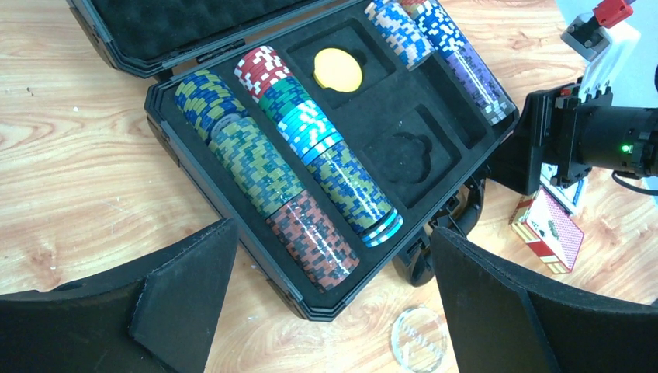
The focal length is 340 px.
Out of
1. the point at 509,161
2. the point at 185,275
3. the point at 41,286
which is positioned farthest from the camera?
the point at 509,161

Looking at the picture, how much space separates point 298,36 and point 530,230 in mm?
334

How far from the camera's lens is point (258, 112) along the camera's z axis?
0.26 m

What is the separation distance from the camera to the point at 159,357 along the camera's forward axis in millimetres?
86

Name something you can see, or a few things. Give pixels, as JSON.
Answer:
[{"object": "clear disc", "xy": [420, 338]}]

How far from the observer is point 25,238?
22.4 centimetres

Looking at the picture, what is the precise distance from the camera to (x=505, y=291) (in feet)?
0.27

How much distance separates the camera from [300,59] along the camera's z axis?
300 millimetres

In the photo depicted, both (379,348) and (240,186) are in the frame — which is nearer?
(240,186)

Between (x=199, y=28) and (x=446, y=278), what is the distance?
252 millimetres

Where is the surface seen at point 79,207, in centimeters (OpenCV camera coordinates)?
(-18.5, 1.3, 24.0)

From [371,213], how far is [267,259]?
8.4 centimetres

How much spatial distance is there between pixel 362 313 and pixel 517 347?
237mm

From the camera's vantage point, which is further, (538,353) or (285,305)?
(285,305)

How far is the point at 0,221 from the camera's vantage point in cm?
22.1

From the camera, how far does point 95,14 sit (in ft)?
0.66

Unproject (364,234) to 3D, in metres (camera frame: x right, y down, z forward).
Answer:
(0.023, 0.034, 0.260)

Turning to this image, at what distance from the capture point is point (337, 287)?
24.6cm
